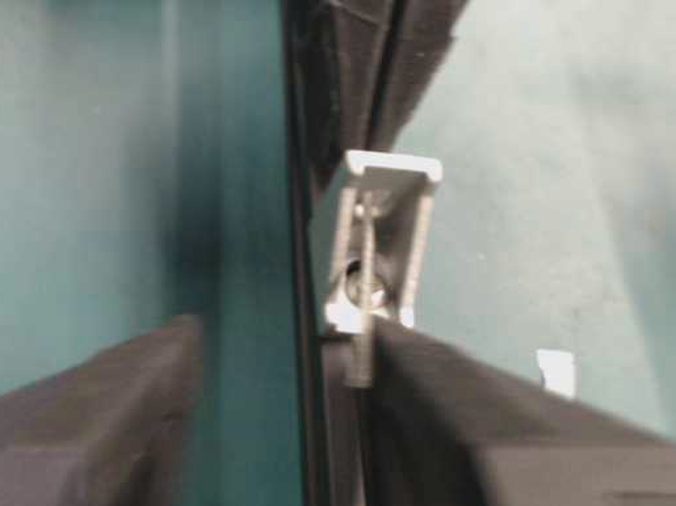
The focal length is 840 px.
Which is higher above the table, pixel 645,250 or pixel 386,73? pixel 386,73
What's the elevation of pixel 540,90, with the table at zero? 0.0 centimetres
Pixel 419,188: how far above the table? 5.9 centimetres
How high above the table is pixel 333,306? 4.1 centimetres
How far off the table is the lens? 18.1 centimetres
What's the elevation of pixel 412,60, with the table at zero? 7.3 centimetres
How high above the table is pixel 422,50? 7.4 centimetres
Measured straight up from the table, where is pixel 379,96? 6.8 centimetres
